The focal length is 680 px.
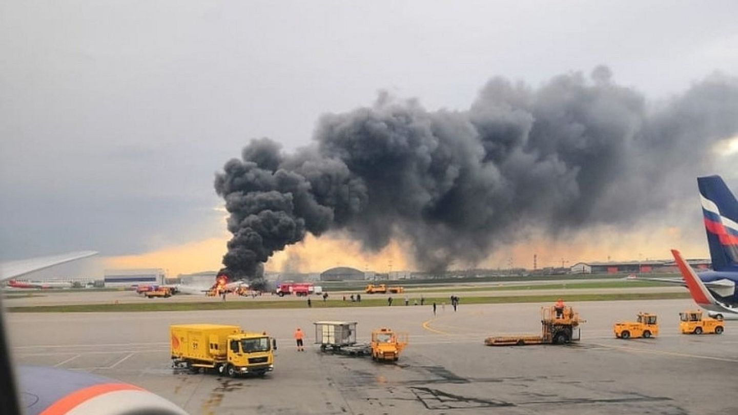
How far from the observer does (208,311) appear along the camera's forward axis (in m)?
70.4

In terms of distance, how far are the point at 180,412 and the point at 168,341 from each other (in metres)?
43.0

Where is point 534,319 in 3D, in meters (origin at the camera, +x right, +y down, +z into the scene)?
(14.19, 9.62, 58.09)

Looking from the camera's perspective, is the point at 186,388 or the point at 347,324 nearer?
the point at 186,388

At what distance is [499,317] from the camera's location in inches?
2379

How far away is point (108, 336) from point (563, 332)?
30.9 metres

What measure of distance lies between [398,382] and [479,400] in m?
5.13

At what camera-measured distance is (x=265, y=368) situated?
2991 cm

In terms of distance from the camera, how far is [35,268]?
8.86m

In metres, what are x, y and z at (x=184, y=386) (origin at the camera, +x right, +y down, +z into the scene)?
(-7.48, 7.23, 27.39)

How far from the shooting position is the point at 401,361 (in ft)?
113

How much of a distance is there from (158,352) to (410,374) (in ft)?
56.8

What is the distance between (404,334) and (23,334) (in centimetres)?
4394

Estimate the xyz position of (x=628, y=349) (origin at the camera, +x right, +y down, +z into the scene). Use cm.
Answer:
(1475, 807, 3853)

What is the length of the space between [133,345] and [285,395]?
21.4 m

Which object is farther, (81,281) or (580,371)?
(580,371)

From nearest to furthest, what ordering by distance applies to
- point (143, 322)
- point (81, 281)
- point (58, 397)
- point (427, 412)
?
point (58, 397)
point (81, 281)
point (427, 412)
point (143, 322)

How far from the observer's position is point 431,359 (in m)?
34.7

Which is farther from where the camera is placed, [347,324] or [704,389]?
[347,324]

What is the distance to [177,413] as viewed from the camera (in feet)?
15.8

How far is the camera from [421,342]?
42.4 m

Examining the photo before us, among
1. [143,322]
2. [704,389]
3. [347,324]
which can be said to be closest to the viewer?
[704,389]

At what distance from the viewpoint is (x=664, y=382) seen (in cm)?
2678
